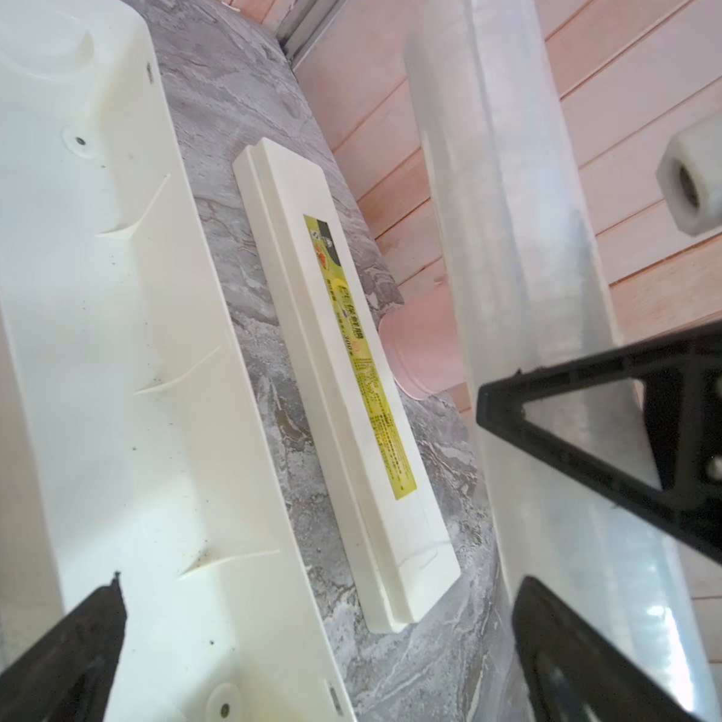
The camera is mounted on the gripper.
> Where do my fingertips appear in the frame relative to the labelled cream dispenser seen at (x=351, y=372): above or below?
Below.
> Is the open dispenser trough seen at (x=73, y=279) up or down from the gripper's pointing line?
Up.
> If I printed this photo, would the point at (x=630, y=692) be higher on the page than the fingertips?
No.
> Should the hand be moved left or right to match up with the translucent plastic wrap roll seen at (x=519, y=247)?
Right.
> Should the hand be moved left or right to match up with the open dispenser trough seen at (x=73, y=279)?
Left.
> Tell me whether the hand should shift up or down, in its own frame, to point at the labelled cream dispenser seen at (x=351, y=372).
Down.
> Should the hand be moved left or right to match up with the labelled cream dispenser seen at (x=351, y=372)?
Right.
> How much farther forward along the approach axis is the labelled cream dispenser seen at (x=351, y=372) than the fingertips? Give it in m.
0.191 m.
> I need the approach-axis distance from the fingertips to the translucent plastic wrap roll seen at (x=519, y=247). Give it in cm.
10.7 cm.
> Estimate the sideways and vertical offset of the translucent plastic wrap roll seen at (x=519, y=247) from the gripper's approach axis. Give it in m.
Right 0.083 m; up 0.054 m.
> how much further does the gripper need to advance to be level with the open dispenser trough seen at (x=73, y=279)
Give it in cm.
13.4 cm.
